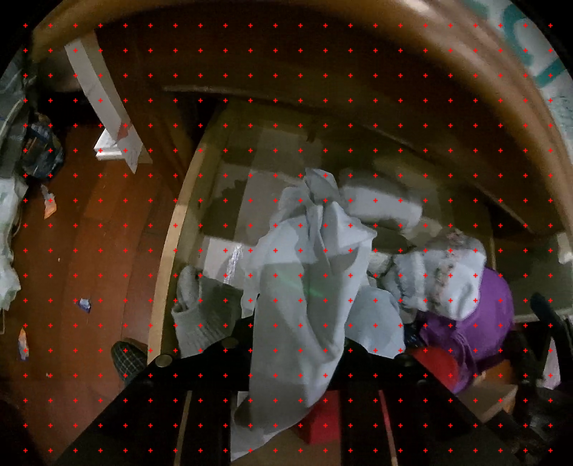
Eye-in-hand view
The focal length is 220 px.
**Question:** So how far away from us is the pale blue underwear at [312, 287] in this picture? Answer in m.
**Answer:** 0.088 meters.

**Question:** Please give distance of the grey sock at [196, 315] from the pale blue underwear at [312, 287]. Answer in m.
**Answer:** I'd say 0.084 meters.

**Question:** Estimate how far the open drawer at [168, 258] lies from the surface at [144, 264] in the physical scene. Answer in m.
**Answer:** It comes to 0.368 meters.

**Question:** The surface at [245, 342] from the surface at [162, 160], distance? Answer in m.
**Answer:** Roughly 0.146 meters in a straight line.

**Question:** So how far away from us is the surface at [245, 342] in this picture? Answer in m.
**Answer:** Close to 0.085 meters.

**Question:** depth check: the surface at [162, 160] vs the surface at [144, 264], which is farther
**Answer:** The surface at [144, 264] is further away.

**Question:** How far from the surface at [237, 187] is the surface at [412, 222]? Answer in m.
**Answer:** Around 0.189 meters, point to point.

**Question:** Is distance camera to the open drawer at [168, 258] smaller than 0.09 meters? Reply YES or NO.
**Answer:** NO.

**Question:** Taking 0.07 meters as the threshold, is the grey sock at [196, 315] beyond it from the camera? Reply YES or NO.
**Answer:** YES.

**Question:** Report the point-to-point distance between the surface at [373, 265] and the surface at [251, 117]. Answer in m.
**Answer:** It's about 0.205 meters.

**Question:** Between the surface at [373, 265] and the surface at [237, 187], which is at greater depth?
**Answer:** Farther: the surface at [237, 187]

